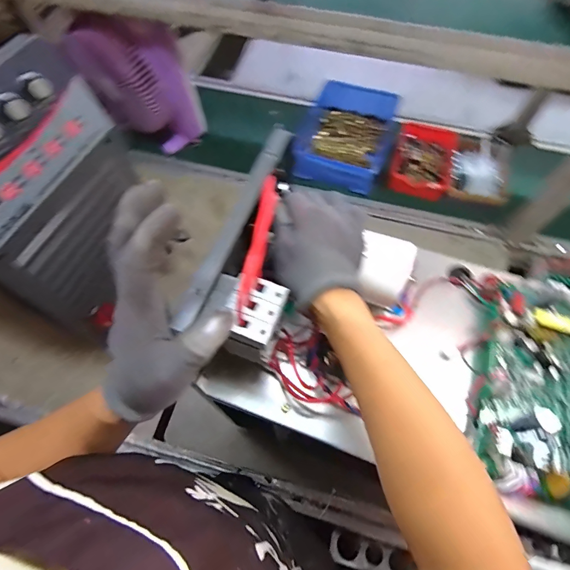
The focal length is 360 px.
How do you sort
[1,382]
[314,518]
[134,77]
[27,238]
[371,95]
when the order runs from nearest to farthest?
[27,238], [314,518], [1,382], [134,77], [371,95]

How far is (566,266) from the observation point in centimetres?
82.1

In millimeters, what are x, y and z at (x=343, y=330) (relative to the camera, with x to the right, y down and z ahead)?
(47, 36, 290)

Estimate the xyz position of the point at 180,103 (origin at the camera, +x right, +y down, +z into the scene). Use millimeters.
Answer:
(-251, -438, 877)

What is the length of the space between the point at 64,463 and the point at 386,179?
0.80 m

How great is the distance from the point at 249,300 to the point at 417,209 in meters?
0.71

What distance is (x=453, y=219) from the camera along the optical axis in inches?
34.33

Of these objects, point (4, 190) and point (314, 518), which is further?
point (314, 518)

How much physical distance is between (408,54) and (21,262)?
658 mm

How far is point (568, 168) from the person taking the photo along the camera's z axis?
2.208 feet

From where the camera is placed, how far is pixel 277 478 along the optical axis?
634 millimetres

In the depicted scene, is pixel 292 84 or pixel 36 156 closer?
pixel 36 156

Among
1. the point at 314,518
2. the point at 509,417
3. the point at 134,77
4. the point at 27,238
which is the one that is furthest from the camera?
the point at 134,77

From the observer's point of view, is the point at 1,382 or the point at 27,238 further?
the point at 1,382

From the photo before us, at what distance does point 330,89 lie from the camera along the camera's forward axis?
98.4cm

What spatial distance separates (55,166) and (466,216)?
82.6cm

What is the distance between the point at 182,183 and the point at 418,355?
722mm

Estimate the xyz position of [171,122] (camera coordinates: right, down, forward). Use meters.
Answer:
(-0.291, -0.415, 0.931)

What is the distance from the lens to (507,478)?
0.30 metres

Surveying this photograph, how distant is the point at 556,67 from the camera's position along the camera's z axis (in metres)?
0.55

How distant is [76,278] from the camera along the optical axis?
0.57 m

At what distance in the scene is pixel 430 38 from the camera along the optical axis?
21.75 inches

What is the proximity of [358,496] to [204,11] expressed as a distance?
0.84 metres
